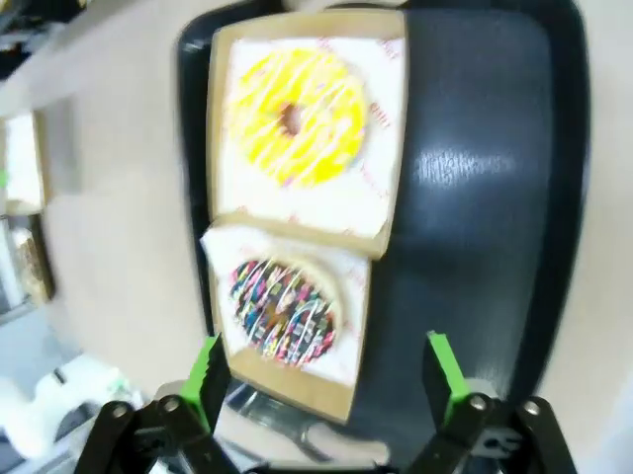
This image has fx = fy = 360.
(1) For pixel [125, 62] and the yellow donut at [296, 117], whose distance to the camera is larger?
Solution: Pixel [125, 62] is the more distant one.
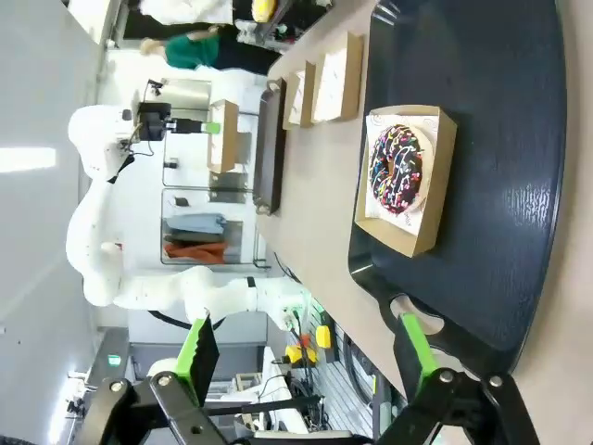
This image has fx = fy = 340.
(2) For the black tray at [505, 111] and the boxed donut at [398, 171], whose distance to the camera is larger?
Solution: The boxed donut is the more distant one.
